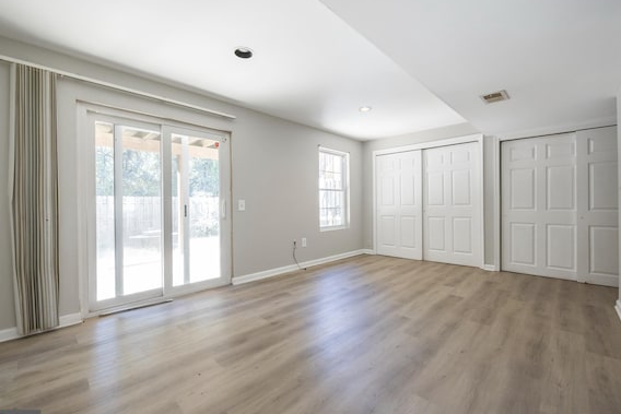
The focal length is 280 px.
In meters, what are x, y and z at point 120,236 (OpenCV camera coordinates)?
(-2.05, 0.32, 3.04)

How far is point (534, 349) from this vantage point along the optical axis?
2123 mm

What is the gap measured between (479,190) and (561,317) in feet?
7.87

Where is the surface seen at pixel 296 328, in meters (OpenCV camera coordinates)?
(-0.12, 1.10, 2.55)

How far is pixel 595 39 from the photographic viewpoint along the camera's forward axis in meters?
1.94

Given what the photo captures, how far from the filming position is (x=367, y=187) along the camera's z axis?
6.15 m

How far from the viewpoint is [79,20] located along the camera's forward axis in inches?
83.8

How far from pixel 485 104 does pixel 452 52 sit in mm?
1471

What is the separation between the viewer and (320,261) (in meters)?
5.19

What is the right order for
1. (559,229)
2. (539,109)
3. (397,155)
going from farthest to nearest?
(397,155) → (559,229) → (539,109)

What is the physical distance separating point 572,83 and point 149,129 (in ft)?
14.8

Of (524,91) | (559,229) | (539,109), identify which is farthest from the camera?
(559,229)

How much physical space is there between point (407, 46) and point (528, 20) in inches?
29.3

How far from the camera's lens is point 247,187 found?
4096mm

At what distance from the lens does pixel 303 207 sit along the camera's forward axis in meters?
4.92

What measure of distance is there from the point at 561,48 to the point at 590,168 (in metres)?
2.68

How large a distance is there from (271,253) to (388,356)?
267 cm

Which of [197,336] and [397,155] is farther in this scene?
[397,155]

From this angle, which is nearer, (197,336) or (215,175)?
(197,336)

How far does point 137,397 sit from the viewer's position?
168cm

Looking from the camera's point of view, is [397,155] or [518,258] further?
[397,155]

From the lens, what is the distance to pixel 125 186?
121 inches

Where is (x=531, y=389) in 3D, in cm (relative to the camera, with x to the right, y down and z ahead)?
(134, 110, 167)
